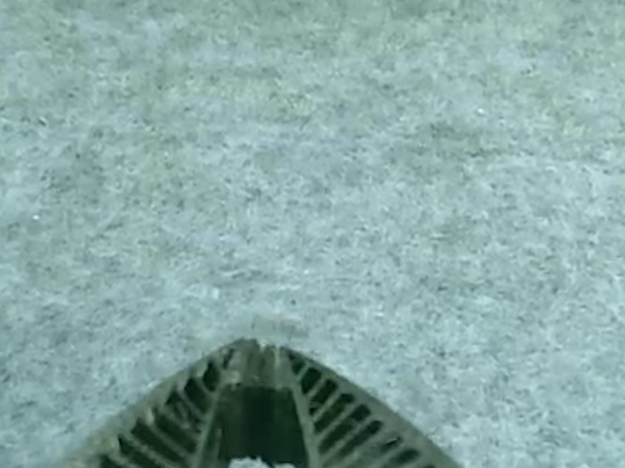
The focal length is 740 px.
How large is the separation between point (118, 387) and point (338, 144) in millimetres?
91

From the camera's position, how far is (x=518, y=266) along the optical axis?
8.03 inches

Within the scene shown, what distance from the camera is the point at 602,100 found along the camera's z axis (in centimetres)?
23.1

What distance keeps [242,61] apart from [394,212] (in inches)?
2.59

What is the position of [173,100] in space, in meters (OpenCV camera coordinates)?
(-0.041, -0.039, 0.214)

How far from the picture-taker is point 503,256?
0.672 ft

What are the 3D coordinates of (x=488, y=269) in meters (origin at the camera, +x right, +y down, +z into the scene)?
(0.048, 0.010, 0.203)

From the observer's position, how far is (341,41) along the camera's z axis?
0.23 meters

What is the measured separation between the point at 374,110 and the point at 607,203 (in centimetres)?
7.2

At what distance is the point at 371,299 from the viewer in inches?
7.70

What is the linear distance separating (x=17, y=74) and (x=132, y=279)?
0.07 m

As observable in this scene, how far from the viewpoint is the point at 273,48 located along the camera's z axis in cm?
22.5

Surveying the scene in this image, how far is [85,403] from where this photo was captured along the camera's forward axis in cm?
17.6

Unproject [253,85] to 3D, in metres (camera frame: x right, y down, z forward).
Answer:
(-0.018, -0.044, 0.219)

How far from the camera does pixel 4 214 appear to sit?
19.3cm

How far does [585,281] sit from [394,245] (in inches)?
2.08

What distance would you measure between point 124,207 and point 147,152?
1.8 centimetres

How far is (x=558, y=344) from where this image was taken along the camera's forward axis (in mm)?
196
